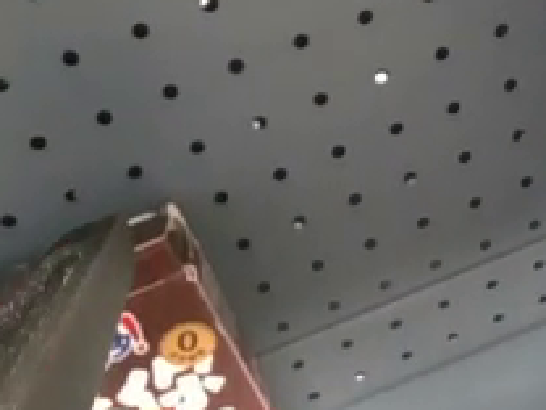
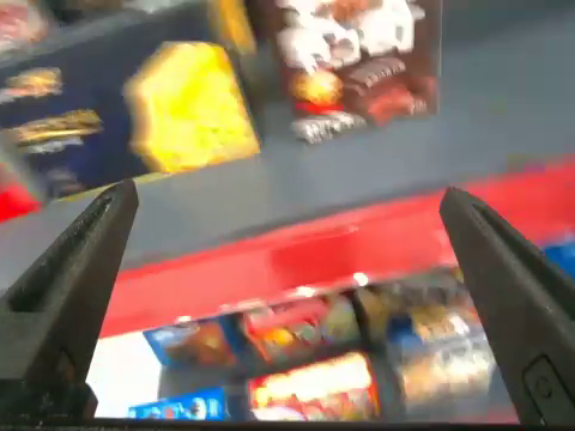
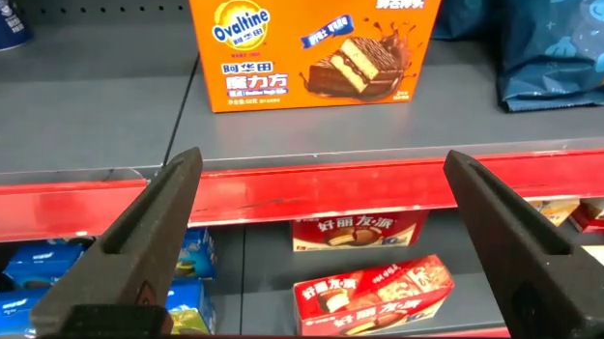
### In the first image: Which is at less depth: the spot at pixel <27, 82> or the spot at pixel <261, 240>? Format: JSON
{"estimate": "spot at pixel <27, 82>"}

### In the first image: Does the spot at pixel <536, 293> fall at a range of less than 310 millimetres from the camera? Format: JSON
{"estimate": false}

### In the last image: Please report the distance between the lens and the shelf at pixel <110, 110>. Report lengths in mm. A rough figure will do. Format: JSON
{"estimate_mm": 281}

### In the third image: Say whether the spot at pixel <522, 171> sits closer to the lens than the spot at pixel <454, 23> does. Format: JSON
{"estimate": true}

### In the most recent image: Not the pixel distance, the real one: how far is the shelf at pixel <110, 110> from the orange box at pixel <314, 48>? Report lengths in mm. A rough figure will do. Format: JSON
{"estimate_mm": 189}

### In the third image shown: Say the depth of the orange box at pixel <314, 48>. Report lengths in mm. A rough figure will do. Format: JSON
{"estimate_mm": 247}

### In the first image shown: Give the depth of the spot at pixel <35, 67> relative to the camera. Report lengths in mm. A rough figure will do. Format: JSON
{"estimate_mm": 299}

